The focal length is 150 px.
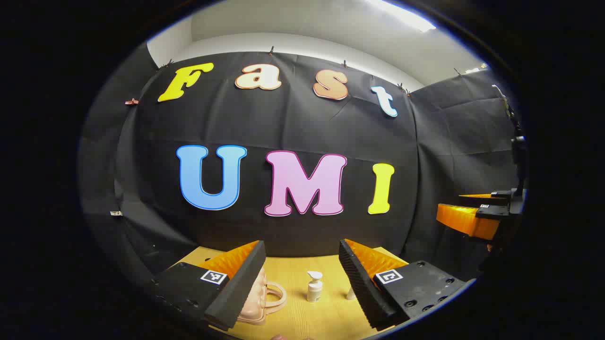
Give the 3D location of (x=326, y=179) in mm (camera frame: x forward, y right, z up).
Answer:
(649, 87, -32)

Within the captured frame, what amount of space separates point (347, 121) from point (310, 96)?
9.28 inches

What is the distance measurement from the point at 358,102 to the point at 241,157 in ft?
2.27

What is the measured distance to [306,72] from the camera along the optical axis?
69.4 centimetres

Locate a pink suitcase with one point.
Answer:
[264, 295]

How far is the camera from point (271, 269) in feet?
1.86

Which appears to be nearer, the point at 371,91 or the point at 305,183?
the point at 305,183

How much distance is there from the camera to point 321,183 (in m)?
0.64

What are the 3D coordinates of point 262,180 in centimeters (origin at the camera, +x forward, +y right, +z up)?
(60.4, -17.7, -3.2)

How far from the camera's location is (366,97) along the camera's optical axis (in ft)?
2.51

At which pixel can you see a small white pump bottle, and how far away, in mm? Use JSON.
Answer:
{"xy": [314, 286], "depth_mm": 333}

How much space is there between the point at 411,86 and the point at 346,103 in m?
1.03

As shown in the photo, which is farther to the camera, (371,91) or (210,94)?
(371,91)

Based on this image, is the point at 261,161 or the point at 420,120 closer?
the point at 261,161

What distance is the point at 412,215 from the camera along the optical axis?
774 millimetres

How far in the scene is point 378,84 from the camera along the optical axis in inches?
31.99

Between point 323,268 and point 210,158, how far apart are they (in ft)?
2.53

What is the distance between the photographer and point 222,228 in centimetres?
58.8

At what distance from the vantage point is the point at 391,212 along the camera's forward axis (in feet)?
2.43
